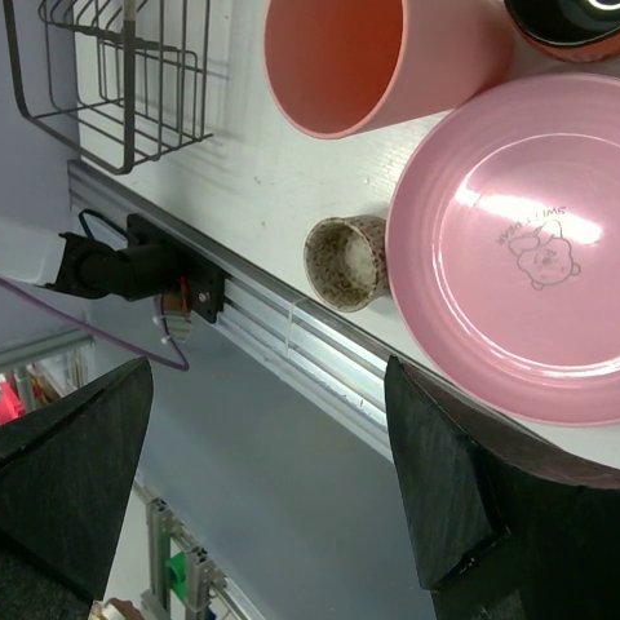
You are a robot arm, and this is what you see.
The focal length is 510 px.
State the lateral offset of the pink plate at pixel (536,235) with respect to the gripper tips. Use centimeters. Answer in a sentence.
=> The left-right offset of the pink plate at pixel (536,235) with respect to the end effector is 15.7 cm to the right.
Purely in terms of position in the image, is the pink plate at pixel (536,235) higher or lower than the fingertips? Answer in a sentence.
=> In the image, the pink plate at pixel (536,235) appears higher than the fingertips.
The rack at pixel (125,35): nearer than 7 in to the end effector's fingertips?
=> nope
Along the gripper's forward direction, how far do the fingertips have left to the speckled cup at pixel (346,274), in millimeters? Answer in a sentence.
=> Depth-wise, along the approach, the speckled cup at pixel (346,274) lies in front of the fingers by 210 mm.
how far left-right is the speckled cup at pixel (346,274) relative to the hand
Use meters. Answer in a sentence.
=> Centering the tool tip on the speckled cup at pixel (346,274) calls for a sideways translation of 0.056 m to the right.
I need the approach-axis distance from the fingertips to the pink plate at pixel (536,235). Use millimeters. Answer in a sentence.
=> The pink plate at pixel (536,235) lies ahead of the gripper tips, along the gripper axis, by 149 mm.
